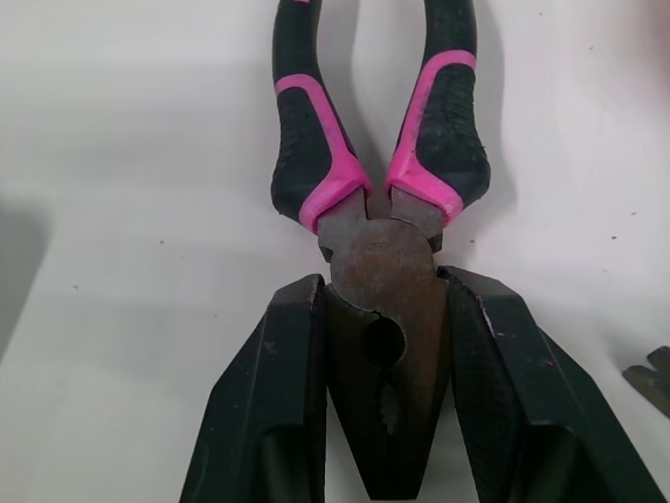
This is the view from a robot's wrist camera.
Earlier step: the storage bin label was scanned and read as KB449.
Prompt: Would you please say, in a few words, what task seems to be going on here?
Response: Gripping a pair of pliers

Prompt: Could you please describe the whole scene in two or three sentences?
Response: A pair of pliers with black and pink handles lies on a white surface, with its worn metal head between two dark gripper jaws. Small dark specks are scattered over the surface, and part of a dark metallic object shows at the right edge.

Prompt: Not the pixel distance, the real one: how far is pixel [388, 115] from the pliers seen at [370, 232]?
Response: 0.046 m.

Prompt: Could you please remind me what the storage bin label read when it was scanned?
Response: The storage bin label read KB449.

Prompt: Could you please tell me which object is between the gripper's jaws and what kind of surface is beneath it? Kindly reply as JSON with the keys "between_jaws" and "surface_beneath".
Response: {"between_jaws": "pliers with black and pink handles", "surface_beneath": "white surface"}

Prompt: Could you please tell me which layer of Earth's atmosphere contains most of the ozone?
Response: The stratosphere

